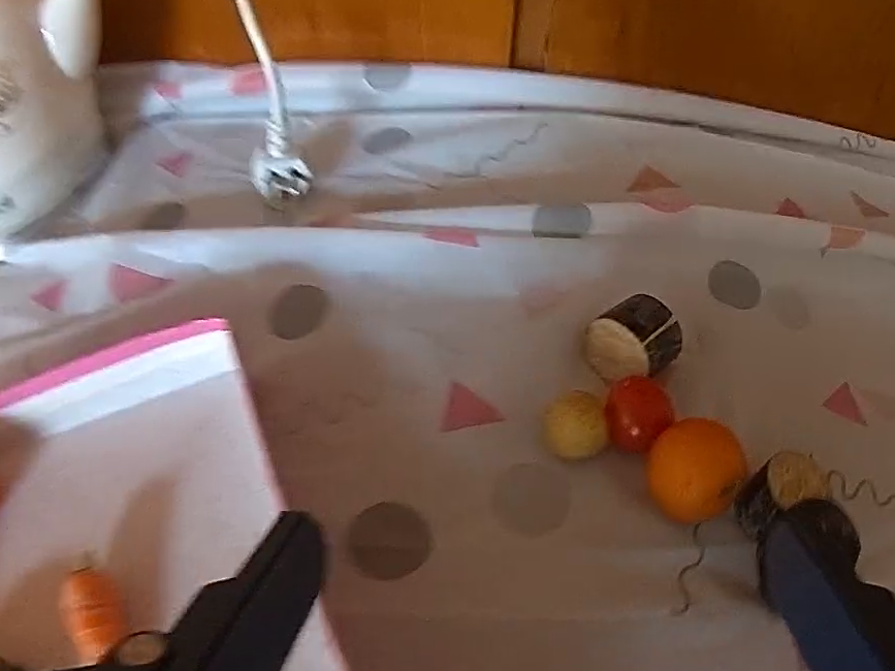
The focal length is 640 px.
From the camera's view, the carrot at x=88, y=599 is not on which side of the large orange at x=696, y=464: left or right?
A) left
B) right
B) right
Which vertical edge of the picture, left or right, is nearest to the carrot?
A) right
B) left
B) left
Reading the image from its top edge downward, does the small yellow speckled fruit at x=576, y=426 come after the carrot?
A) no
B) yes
A) no
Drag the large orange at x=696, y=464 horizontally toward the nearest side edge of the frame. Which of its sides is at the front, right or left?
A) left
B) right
B) right
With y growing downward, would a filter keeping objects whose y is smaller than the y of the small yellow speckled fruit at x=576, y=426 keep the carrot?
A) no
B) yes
A) no
